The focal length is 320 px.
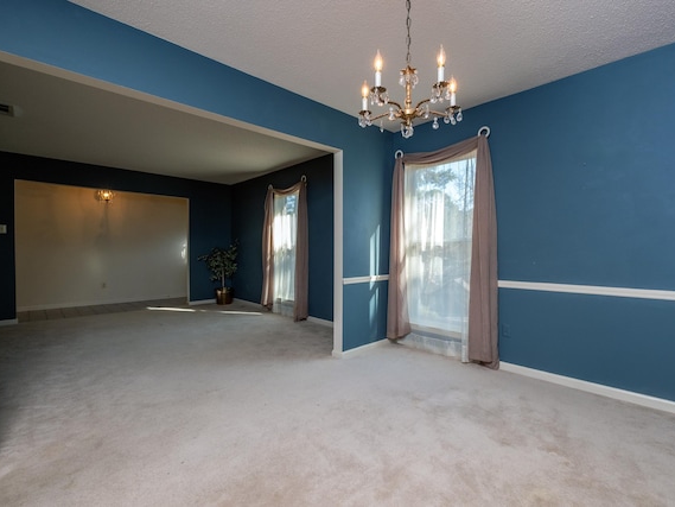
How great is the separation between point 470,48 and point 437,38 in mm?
308

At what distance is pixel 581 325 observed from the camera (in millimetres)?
2655

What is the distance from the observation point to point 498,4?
1.88 metres

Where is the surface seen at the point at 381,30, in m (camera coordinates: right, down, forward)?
(0.30, -1.49, 2.13)

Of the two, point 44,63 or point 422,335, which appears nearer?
point 44,63

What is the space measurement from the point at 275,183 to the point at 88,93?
330cm

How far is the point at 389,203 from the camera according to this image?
13.2 feet

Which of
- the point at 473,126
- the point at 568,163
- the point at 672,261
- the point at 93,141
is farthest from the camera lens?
the point at 93,141

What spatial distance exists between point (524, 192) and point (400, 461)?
257cm

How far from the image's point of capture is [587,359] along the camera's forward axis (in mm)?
2609

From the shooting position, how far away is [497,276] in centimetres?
316

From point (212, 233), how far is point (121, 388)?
16.2ft

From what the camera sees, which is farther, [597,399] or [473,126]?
[473,126]

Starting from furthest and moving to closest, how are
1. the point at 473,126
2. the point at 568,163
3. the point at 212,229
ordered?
the point at 212,229
the point at 473,126
the point at 568,163

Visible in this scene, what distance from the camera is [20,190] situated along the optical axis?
20.7ft

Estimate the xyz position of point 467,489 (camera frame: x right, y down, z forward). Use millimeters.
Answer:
(645, 1162, 1550)

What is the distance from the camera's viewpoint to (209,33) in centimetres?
226

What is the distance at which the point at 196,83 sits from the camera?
8.17 ft

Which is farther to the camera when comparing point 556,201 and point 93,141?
point 93,141

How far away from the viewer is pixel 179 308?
6512 mm

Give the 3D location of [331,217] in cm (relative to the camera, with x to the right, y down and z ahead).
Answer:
(-8, -56, 506)

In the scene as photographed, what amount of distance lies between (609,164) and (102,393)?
4521 mm

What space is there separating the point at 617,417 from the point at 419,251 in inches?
86.8
